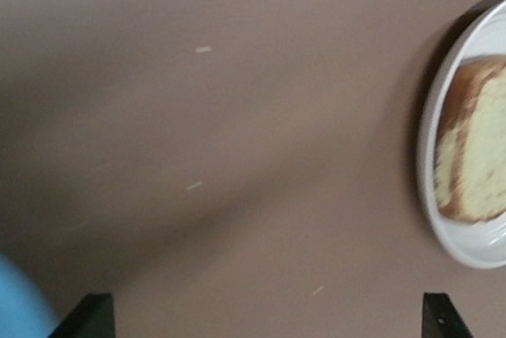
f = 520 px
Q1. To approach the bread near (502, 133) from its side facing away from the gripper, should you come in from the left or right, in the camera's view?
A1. Right

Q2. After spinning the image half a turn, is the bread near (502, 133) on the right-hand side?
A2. No

